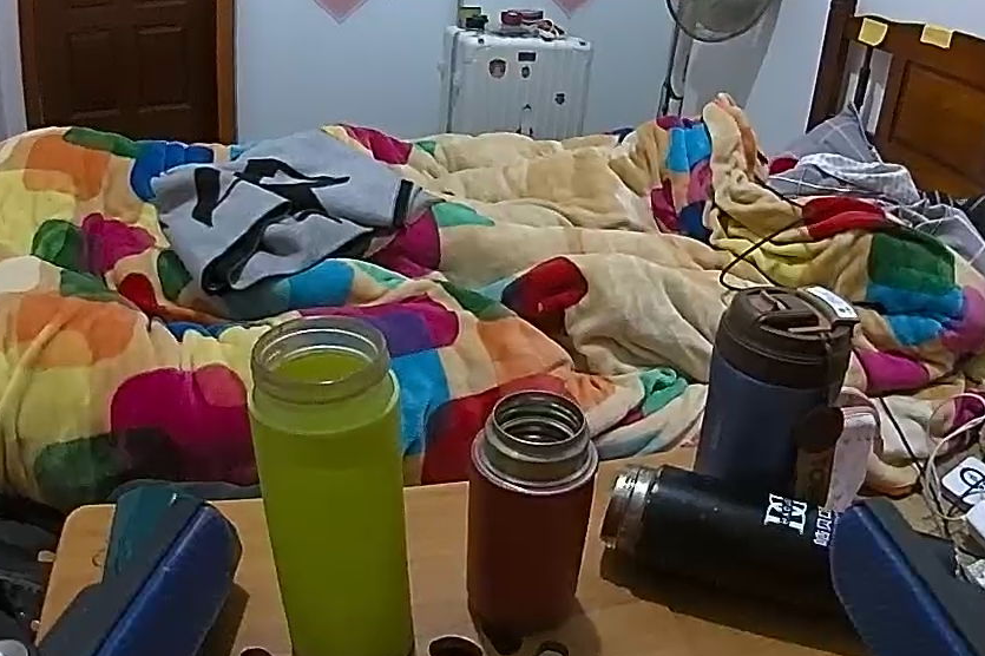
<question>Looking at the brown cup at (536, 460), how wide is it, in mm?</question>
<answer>Approximately 58 millimeters.</answer>
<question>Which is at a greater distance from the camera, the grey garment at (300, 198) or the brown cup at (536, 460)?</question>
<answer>The grey garment.</answer>
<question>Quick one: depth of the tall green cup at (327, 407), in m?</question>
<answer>Approximately 0.257 meters.</answer>
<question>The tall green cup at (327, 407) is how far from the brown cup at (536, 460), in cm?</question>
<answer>Approximately 10.1 centimeters.</answer>
